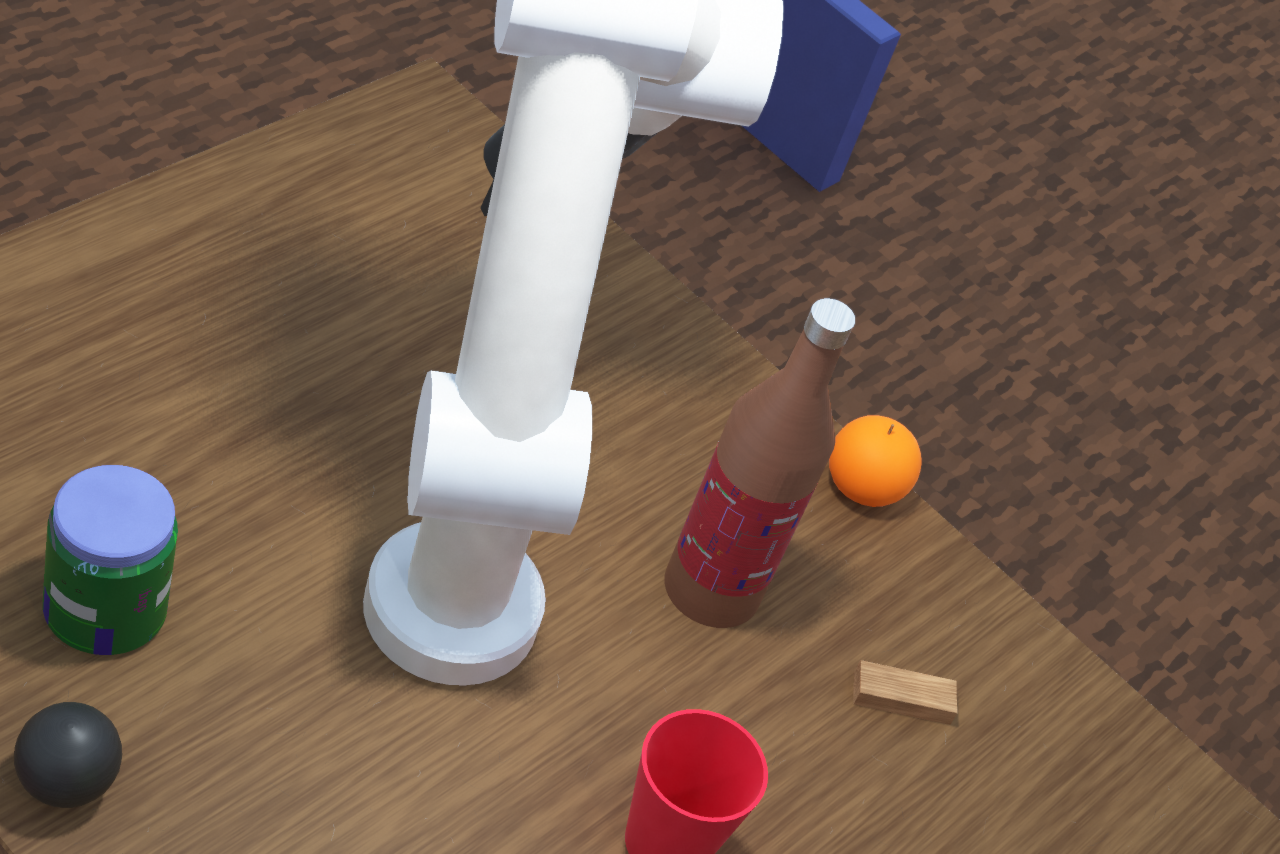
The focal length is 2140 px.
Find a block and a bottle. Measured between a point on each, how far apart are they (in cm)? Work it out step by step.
Block: at (905, 692), depth ≈ 158.1 cm
Bottle: at (760, 480), depth ≈ 147.6 cm
Offset in the image plane ≈ 19.5 cm
Depth offset = 158.1 - 147.6 = 10.5 cm
Total distance = sqrt(offset in the image plane^2 + depth offset^2) = sqrt(19.5^2 + 10.5^2) = 22.1 cm
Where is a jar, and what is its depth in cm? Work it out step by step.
Position in the image: (109, 560)
Edge pixels: (104, 654), (116, 465)
Apparent size = sqrt((116 - 104)^2 + (654 - 465)^2) = 189 px
Actual size ≈ 13.1 cm
Depth = focal length * actual size / apparent size = 2140 * 13.1 / 189 = 148.3 cm
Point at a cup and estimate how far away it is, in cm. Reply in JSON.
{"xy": [695, 781], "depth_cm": 146.2}
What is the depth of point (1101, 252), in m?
3.507
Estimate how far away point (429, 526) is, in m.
1.449
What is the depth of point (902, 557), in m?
1.691
